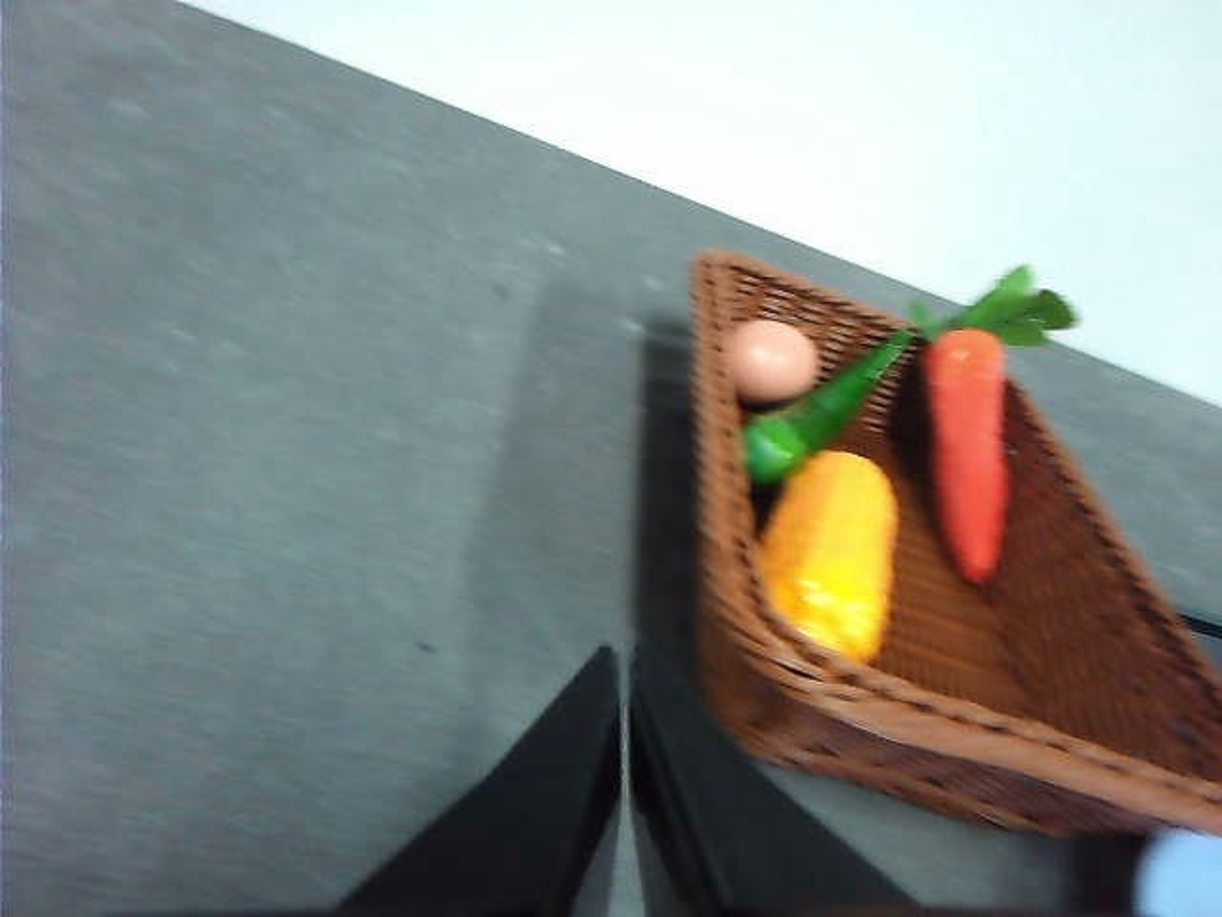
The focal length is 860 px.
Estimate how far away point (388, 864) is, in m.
0.072
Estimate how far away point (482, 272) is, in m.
0.481
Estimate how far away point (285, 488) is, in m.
0.296
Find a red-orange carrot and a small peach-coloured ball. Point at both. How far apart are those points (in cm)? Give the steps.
Red-orange carrot: pixel (969, 446), depth ≈ 42.3 cm
Small peach-coloured ball: pixel (768, 356), depth ≈ 43.1 cm
Difference across the image ≈ 10.6 cm
Depth difference = 43.1 − 42.3 = 0.8 cm
Total distance = √(difference across the image² + depth difference²) = √(10.6² + 0.8²) = 10.6 cm
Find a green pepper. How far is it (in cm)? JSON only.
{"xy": [820, 409], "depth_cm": 41.2}
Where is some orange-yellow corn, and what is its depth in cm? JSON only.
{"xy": [831, 551], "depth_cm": 28.2}
